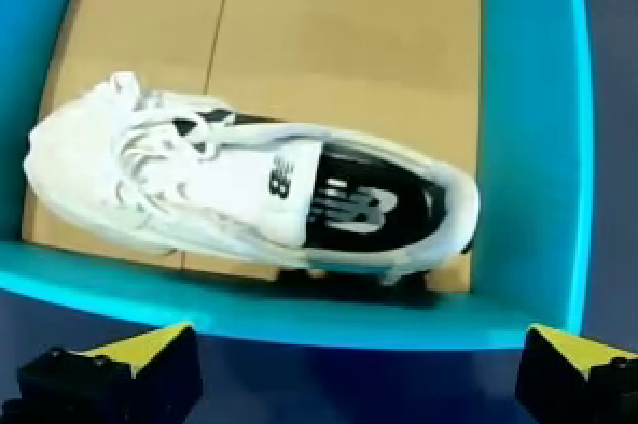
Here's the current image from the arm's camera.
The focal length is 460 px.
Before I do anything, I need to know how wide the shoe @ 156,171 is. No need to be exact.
Close to 0.07 meters.
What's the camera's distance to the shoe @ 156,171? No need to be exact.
0.22 meters from the camera.
